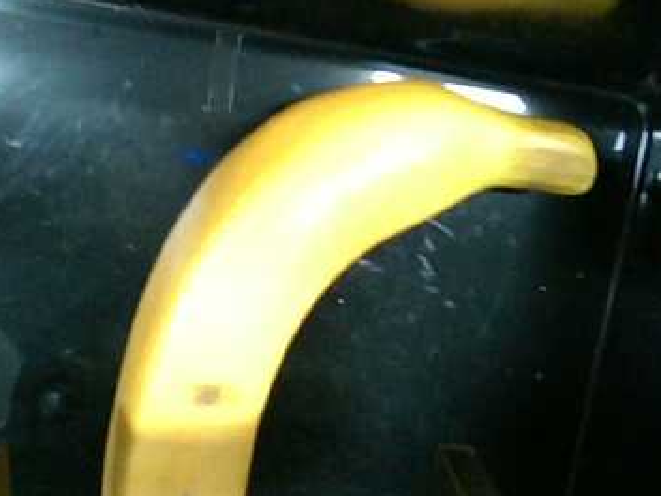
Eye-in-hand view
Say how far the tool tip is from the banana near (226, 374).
I'd put it at 27mm.
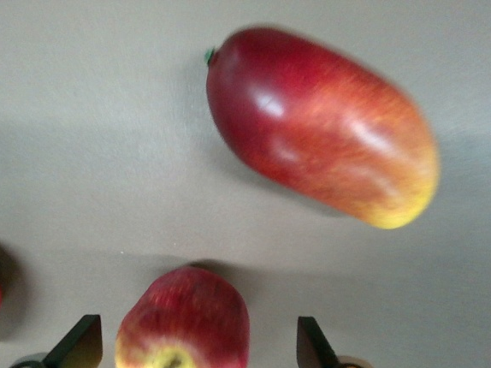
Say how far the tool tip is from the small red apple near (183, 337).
I'd put it at 18mm.
